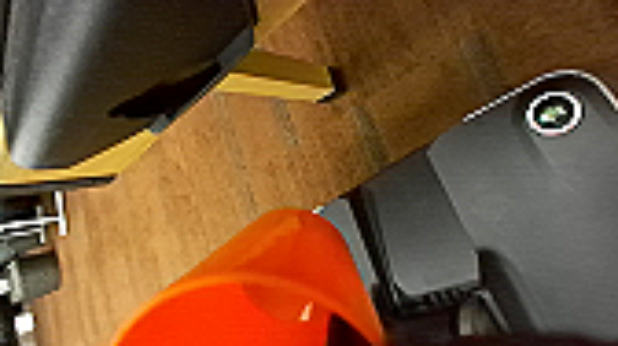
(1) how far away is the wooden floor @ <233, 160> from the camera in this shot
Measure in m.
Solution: 1.30 metres
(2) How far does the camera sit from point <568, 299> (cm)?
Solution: 45 centimetres
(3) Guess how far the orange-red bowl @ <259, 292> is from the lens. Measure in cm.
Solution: 15 centimetres
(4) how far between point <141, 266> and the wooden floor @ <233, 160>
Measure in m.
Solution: 1.27 metres
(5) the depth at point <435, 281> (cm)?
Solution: 59 centimetres
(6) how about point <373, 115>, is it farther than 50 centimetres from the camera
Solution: yes
